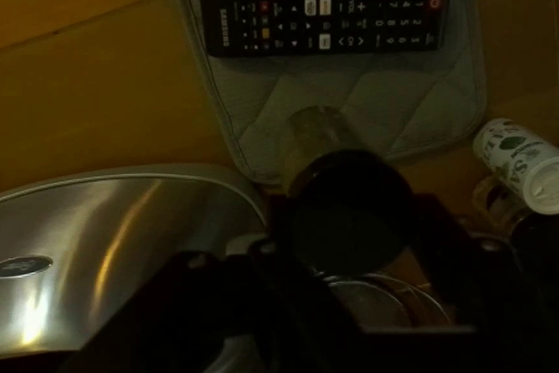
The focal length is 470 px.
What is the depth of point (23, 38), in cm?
36.6
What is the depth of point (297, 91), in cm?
37.2
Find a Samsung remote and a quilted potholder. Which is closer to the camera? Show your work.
Samsung remote: at (325, 21), depth ≈ 33.1 cm
Quilted potholder: at (387, 92), depth ≈ 36.9 cm
Comparison: 33.1 < 36.9
Answer: Samsung remote
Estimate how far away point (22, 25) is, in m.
0.36
